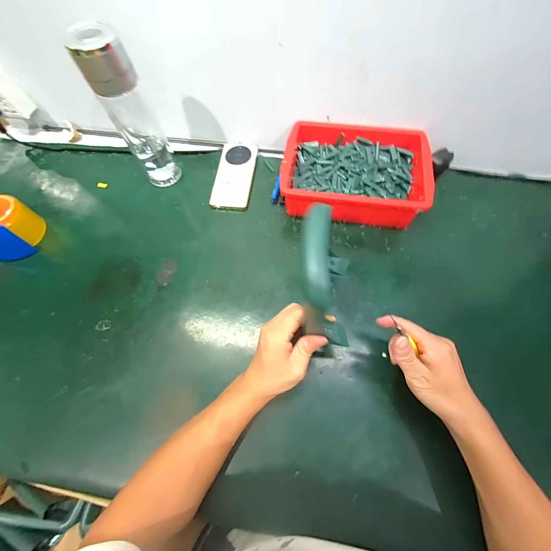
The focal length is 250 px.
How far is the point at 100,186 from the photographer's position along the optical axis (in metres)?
0.539

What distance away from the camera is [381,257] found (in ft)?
1.454

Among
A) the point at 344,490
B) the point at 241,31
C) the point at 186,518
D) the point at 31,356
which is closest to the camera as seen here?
the point at 186,518

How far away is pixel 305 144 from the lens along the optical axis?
0.509 m

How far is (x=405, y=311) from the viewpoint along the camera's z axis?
40.8 cm

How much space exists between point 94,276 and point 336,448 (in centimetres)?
47.9

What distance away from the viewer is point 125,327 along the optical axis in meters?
0.406

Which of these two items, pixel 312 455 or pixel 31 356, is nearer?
pixel 312 455

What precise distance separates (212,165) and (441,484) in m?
0.643

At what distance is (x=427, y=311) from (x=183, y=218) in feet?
1.532

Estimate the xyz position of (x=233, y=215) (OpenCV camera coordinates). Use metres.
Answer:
(-0.082, -0.118, 0.496)

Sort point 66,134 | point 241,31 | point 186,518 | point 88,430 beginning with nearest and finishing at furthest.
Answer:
point 186,518 < point 88,430 < point 66,134 < point 241,31

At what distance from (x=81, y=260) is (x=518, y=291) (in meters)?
0.763

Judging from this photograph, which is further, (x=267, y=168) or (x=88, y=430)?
(x=267, y=168)

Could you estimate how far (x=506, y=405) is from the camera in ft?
1.303

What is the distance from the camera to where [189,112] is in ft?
1.711

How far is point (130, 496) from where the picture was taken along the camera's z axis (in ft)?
0.842

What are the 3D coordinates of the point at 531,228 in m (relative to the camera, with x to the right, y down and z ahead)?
(0.458, -0.084, 0.452)

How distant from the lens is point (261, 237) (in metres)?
0.467

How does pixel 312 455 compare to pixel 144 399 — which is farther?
pixel 144 399

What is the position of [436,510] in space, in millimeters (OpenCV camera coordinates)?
(187, 274, 295)

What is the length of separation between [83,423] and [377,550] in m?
0.399

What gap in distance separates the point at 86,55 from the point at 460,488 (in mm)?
720
